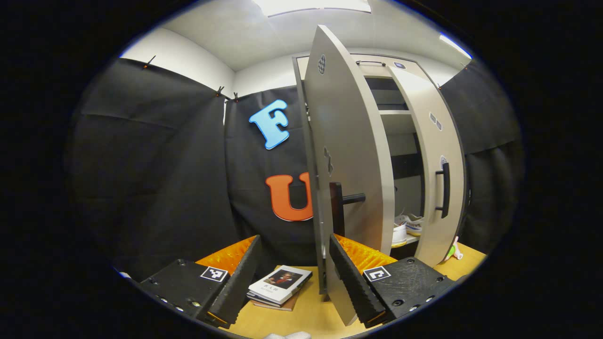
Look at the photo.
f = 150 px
(1) I need to know: is pixel (x=412, y=223) over 20 cm from the camera? (Y/N)
Solution: Y.
(2) between pixel (x=213, y=183) and pixel (x=184, y=187) which is further from camera
Reply in plain English.
Solution: Between pixel (x=213, y=183) and pixel (x=184, y=187), the greater distance from the camera belongs to pixel (x=213, y=183).
(3) Between pixel (x=212, y=71) and pixel (x=276, y=253), what's the distance? Report lengths in centimetres. Reply in plain English.
Solution: distance from pixel (x=212, y=71) to pixel (x=276, y=253) is roughly 202.6 cm
(4) Pixel (x=237, y=238) closer than pixel (x=212, y=71)? (Y/N)
Solution: Y.
